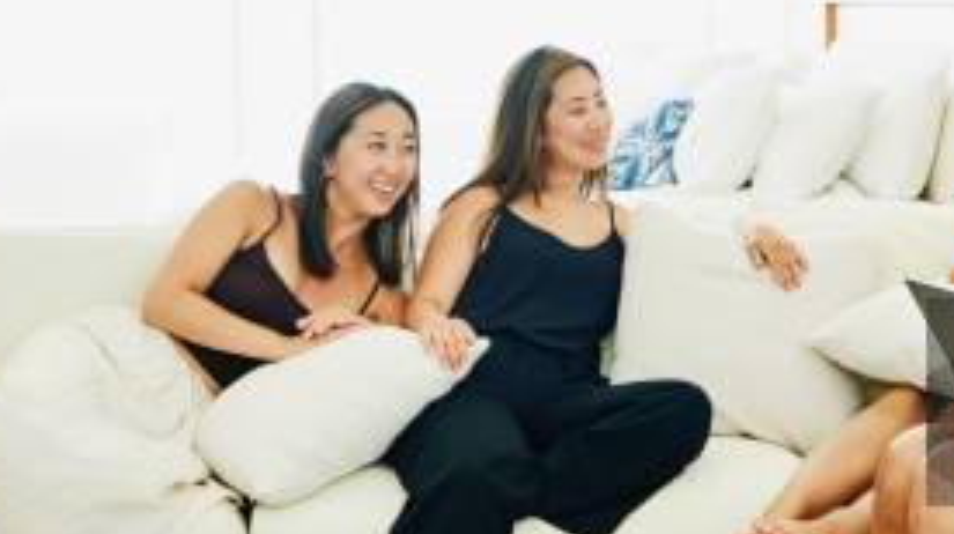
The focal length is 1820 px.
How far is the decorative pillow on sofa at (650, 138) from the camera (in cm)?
583.2
